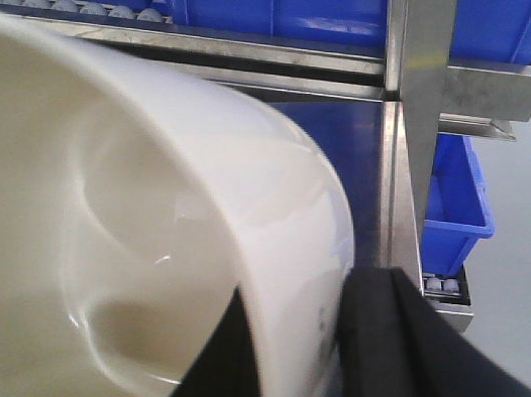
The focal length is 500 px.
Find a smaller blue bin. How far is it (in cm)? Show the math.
Position in the image: (454, 185)
Opposite edges: (451, 275), (471, 145)
Span in the image = √((471 - 451)² + (275 - 145)²) = 132 px
Real span ≈ 28.5 cm
Depth = focal length · real span / span in the image = 500 · 28.5 / 132 = 108.0 cm
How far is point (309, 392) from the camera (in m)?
0.093
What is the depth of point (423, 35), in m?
0.486
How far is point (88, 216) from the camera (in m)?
0.160
